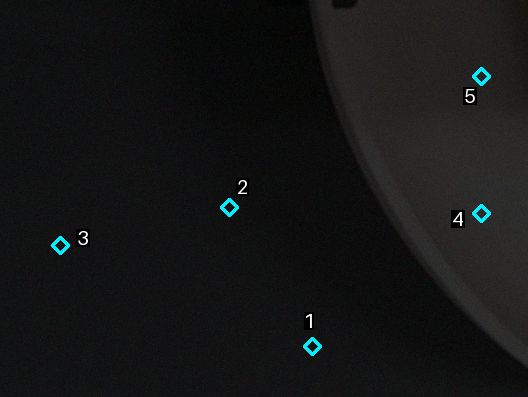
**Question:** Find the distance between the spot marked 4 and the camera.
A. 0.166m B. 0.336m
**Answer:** A.

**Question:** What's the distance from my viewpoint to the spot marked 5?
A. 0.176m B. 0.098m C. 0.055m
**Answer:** A.

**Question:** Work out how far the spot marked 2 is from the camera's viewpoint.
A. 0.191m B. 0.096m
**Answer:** A.

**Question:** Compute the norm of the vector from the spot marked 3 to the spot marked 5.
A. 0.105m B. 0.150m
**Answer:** A.

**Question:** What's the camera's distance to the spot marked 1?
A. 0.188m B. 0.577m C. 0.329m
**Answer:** A.

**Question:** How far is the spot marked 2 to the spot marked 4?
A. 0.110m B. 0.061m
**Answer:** B.

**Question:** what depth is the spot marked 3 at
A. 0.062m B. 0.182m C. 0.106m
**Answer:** B.

